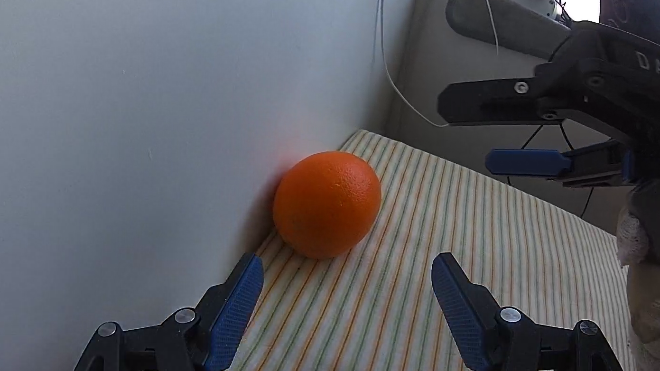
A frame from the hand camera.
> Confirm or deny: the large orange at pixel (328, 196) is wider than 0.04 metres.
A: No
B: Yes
B
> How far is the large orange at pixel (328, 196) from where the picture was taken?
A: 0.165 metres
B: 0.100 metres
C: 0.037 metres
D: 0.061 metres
A
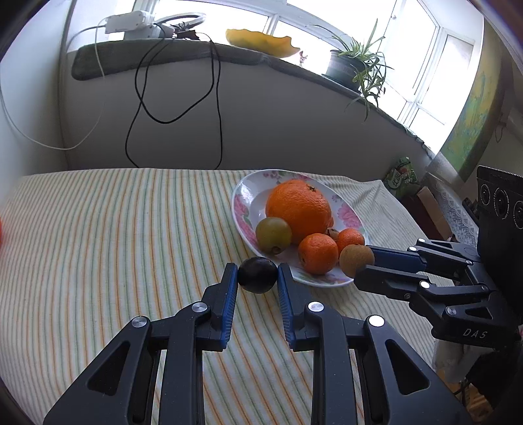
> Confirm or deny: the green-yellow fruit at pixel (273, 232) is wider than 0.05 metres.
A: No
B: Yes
A
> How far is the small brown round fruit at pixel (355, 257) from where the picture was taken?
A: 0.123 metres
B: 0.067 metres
A
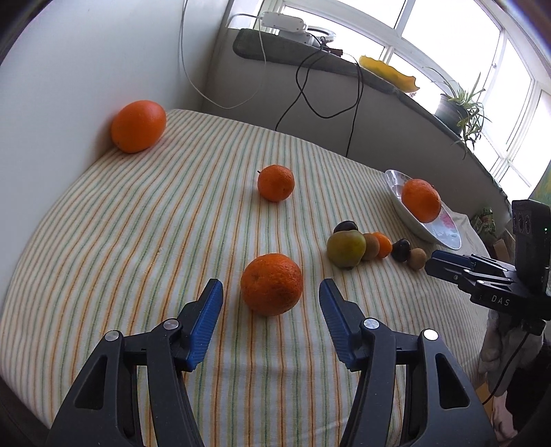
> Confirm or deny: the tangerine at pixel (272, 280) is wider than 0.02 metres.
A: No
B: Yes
B
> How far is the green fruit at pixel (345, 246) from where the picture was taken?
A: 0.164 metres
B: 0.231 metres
A
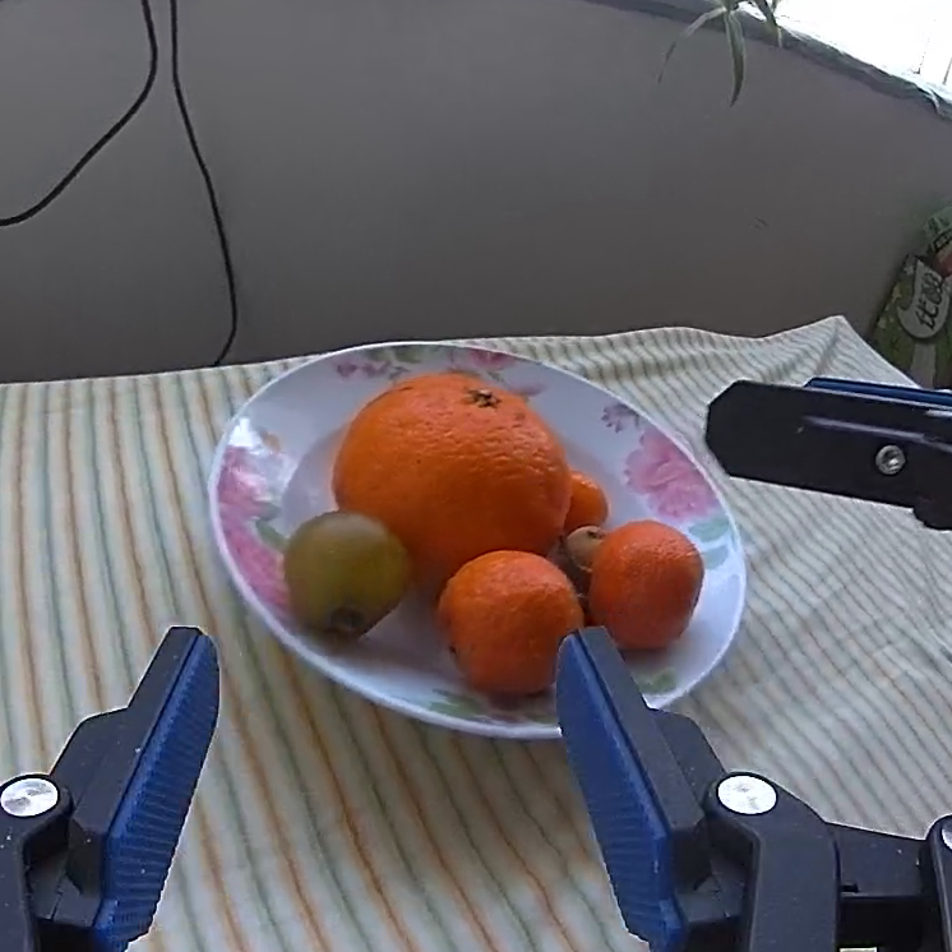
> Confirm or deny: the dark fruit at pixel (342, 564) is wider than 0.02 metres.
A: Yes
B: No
A
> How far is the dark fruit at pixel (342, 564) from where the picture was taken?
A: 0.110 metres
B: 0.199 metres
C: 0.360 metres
B
